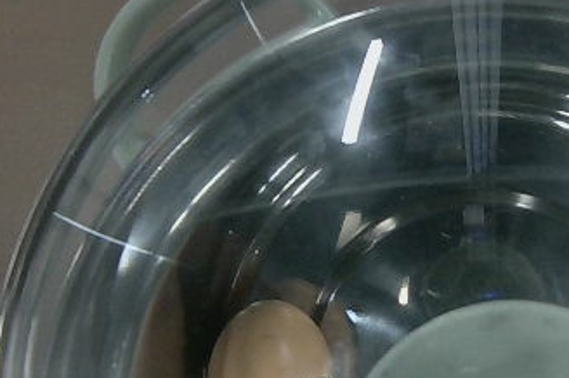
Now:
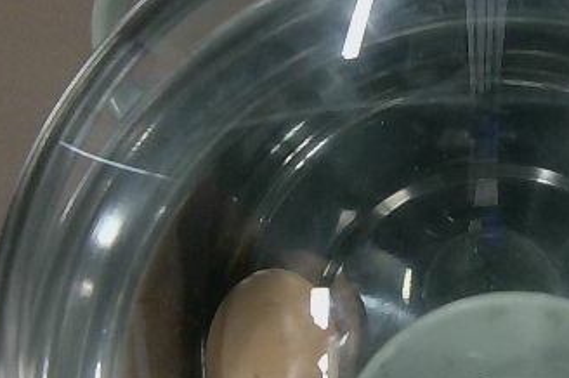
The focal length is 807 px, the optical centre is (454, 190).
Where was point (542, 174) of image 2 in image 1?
[522, 199]
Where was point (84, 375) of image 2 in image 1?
out of view
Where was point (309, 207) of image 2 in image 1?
[301, 239]
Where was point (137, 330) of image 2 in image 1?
[142, 364]
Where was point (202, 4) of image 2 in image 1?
[194, 63]
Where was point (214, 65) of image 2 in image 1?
[206, 117]
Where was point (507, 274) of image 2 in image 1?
[491, 296]
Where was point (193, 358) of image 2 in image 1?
out of view
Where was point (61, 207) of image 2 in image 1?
[68, 254]
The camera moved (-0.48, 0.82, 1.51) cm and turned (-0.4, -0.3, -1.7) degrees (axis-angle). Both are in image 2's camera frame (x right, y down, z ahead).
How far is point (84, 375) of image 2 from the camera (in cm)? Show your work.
Match in image 1: out of view, so can't triangulate
Estimated depth ≈ 20.1 cm
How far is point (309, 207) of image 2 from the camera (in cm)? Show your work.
Match in image 1: (301, 239)
Lens distortion: small
Without the rotation = (301, 239) rotated by (0.4, 0.3, 1.7) degrees = (304, 229)
Shift in y = 229 - 207 = 22 px
Pixels from centre = 229 - 190 = 39 px
Depth = (focal length · move down - pixels from centre · move ahead) / shift = (807 · 0.82 - 39 · 1.51) / 22 = (661.74 - 58.89) / 22 = 602.85 / 22 = 27.4 cm
